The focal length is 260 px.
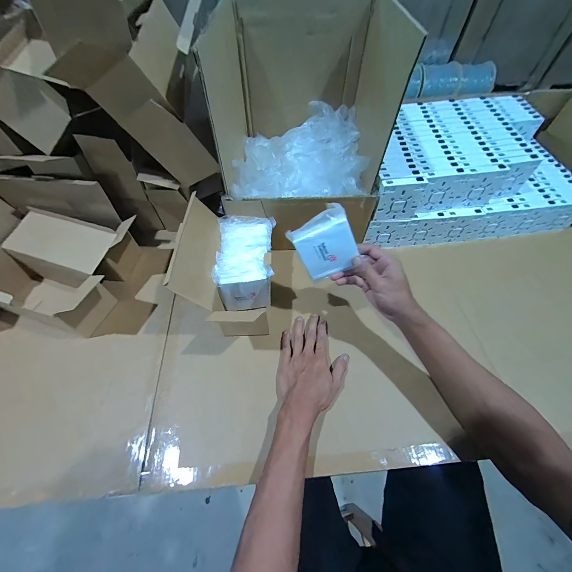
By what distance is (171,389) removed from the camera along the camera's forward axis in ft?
1.43

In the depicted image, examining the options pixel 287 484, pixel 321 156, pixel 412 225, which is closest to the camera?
pixel 287 484

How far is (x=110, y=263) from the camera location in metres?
0.53

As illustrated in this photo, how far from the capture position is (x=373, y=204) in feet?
1.69

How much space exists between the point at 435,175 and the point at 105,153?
2.109 feet

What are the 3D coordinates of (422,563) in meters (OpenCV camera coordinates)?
(0.208, 0.421, 0.388)

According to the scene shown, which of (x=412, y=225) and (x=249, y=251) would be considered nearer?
(x=249, y=251)

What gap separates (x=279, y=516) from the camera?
1.012 ft

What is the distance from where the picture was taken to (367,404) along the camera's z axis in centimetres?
41.7

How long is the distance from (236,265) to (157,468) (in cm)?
33.4

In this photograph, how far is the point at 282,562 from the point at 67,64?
640 mm

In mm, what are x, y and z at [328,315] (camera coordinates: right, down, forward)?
(87, 61, 528)

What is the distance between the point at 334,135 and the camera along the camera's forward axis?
0.62 metres

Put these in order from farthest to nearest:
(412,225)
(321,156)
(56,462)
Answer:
(412,225) > (321,156) > (56,462)

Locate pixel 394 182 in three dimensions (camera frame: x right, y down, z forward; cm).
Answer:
(20.6, -19.5, 48.3)

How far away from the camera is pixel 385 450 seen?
15.14 inches

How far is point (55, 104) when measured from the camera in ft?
1.35

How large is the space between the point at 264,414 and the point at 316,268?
254 millimetres

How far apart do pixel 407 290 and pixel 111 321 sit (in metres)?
0.56

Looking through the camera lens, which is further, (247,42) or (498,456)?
(247,42)

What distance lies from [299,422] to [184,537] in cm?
94.0

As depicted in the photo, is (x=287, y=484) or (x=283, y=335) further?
(x=283, y=335)

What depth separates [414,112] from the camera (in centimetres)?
62.9
